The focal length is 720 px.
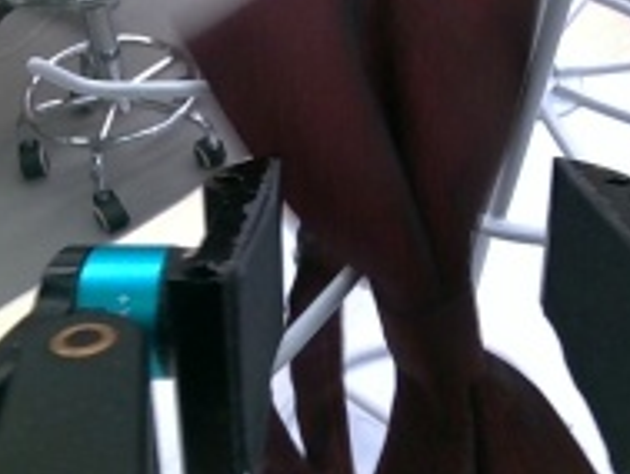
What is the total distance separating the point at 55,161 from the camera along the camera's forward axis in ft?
4.53

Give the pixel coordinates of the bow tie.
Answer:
[391,168]

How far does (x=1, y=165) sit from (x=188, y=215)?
1.09 metres

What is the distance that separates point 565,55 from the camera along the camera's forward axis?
1.714ft

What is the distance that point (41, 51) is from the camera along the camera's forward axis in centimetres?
162.1

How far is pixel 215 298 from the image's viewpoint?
0.07m

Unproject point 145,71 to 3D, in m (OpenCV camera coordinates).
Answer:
(-0.333, -0.326, 1.412)

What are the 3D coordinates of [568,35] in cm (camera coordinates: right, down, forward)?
(19.7, -15.7, 54.2)

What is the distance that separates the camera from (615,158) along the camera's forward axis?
43.9 cm

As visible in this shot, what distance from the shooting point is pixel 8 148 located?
140.6 cm

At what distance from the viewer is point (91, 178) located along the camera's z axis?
1.35 metres

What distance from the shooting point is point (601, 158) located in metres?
0.44
